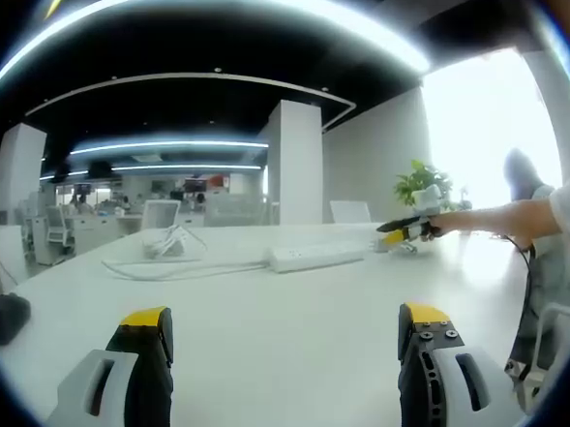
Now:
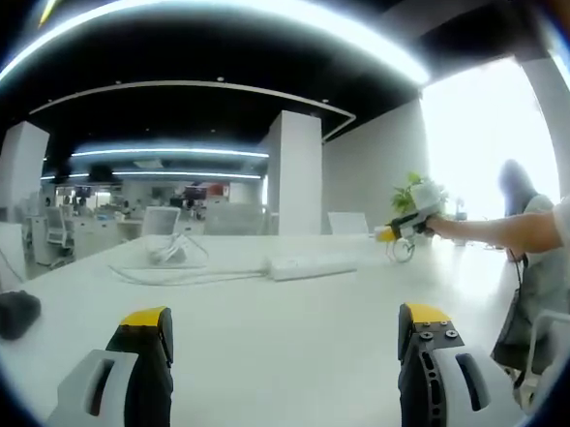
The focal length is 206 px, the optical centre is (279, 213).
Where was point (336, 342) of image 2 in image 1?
[346, 341]
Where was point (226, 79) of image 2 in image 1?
[224, 70]
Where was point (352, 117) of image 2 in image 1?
[352, 106]
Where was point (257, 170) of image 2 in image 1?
[257, 161]
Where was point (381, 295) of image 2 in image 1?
[391, 287]
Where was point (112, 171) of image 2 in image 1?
[111, 167]
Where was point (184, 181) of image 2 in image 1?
[184, 174]
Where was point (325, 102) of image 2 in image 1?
[325, 90]
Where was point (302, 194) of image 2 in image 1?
[303, 183]
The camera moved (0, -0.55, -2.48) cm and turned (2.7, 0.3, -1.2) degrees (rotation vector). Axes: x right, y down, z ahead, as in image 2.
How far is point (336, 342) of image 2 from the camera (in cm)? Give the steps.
In image 1: (346, 341)
Lens distortion: too large to triangulate
Depth ≈ 17.4 cm
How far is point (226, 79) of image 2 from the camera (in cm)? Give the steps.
In image 1: (224, 70)
Lens distortion: too large to triangulate
Depth ≈ 251.0 cm
